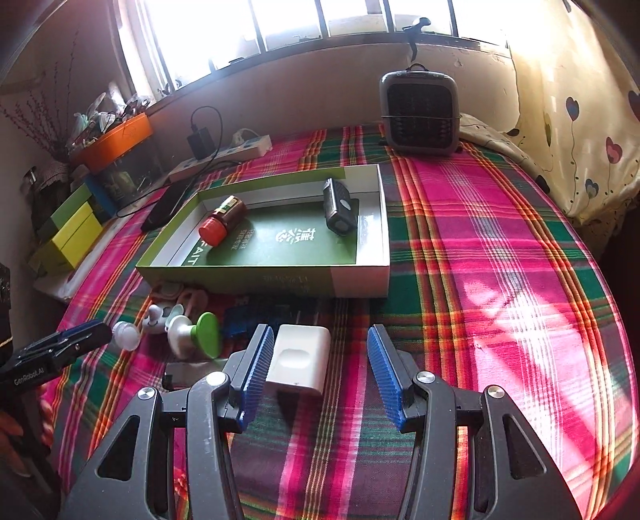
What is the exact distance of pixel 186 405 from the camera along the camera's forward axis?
0.06m

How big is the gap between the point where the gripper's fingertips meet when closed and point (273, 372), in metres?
0.04

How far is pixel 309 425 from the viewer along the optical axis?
0.12 metres

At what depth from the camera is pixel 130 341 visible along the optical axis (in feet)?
0.57

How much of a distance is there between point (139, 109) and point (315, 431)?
77.1 centimetres

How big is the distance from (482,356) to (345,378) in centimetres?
9.0

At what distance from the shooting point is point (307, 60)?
38.0 centimetres

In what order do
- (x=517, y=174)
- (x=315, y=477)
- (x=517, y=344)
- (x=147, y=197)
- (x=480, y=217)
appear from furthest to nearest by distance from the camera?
(x=147, y=197) > (x=517, y=174) > (x=480, y=217) > (x=517, y=344) > (x=315, y=477)

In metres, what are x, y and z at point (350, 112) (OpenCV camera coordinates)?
(0.070, -0.340, 0.455)

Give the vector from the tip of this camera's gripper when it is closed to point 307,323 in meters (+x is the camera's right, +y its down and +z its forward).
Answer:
(-0.009, 0.002, 0.043)

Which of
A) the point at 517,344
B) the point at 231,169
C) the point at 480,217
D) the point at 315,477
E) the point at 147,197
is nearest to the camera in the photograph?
the point at 315,477

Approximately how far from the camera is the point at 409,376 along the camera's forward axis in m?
0.08

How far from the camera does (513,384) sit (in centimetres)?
10.4

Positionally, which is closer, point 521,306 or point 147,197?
point 521,306

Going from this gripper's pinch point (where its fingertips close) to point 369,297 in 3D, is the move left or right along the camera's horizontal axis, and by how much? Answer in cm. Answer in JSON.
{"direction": "right", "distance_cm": 3.6}

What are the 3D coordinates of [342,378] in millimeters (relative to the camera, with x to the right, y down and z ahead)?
(15, 67, 140)

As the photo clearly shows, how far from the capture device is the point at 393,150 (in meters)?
0.35

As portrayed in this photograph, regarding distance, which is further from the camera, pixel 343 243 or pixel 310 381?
pixel 343 243

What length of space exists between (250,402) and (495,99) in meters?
0.64

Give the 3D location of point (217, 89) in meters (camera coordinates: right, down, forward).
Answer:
(-0.242, -0.431, 0.438)

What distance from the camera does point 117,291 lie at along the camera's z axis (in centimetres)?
25.3

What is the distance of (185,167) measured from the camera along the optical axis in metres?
0.47

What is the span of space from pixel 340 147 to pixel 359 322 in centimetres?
33.7

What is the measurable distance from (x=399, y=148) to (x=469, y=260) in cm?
23.2

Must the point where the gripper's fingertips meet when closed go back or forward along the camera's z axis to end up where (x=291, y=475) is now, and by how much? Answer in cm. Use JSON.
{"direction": "back", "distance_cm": 2.7}

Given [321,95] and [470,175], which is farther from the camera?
[321,95]

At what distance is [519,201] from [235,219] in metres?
0.34
